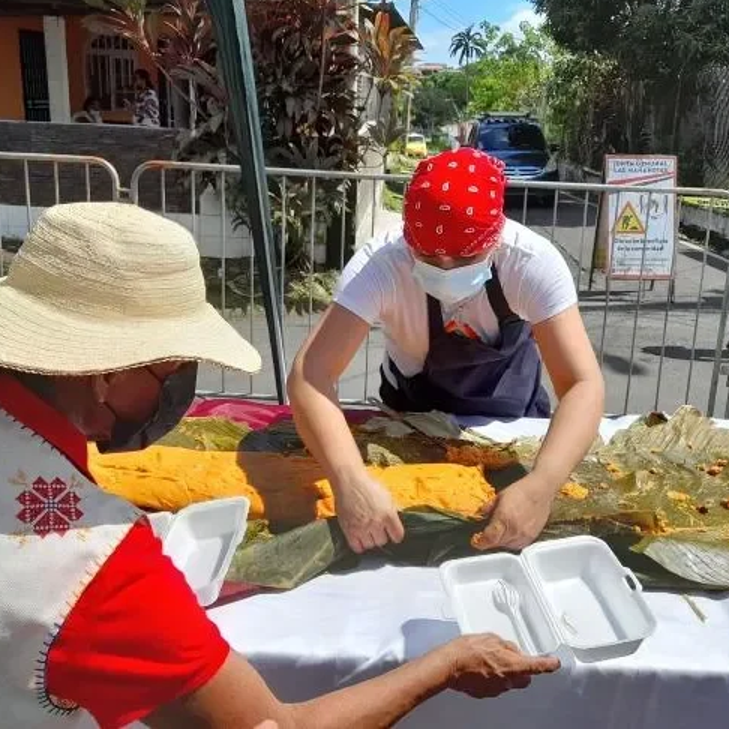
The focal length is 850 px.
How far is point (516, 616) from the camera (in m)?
1.744
